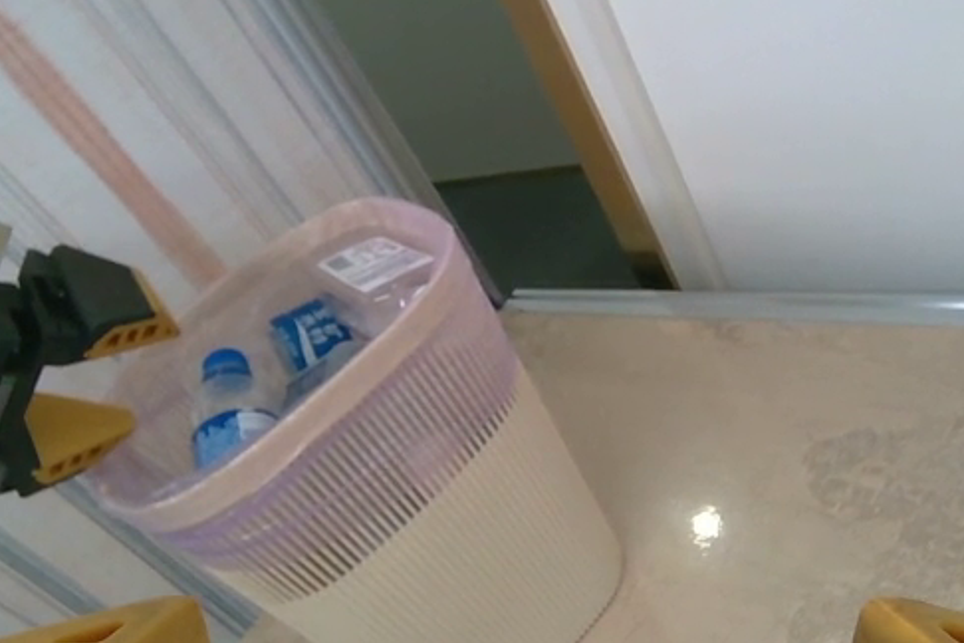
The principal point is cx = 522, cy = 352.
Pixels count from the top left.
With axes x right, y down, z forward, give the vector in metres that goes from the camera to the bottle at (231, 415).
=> (-0.174, 0.038, 0.466)
